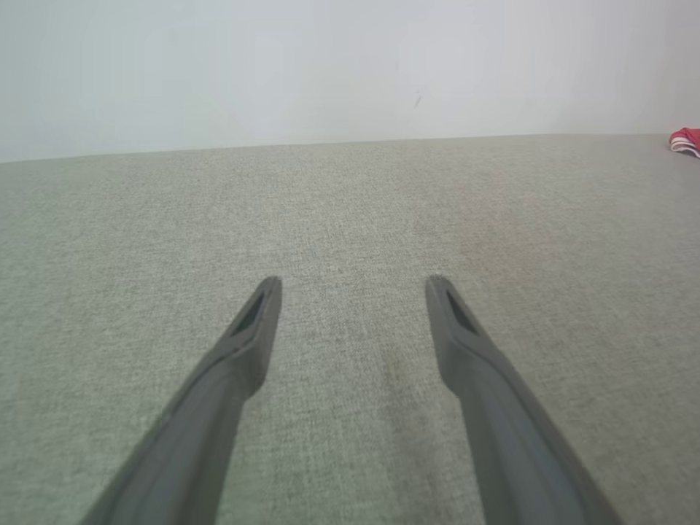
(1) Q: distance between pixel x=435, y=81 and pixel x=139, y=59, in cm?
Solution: ~38.1 cm
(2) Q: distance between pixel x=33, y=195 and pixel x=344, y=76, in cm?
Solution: ~37.6 cm
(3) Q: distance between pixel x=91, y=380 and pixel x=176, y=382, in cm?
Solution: ~3.2 cm
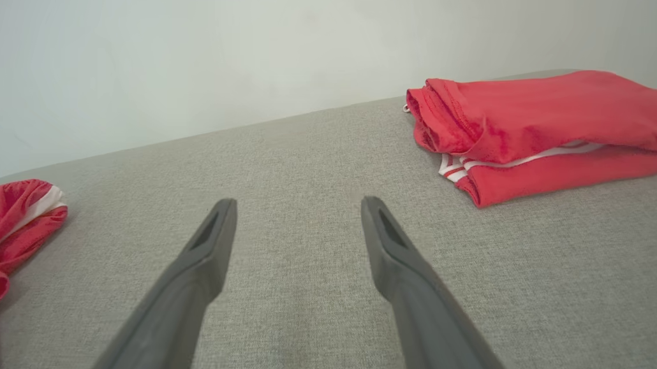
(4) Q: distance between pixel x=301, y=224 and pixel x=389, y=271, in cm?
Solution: ~15.4 cm
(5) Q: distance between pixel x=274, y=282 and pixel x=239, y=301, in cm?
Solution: ~2.4 cm
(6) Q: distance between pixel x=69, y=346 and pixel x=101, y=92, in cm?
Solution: ~56.4 cm
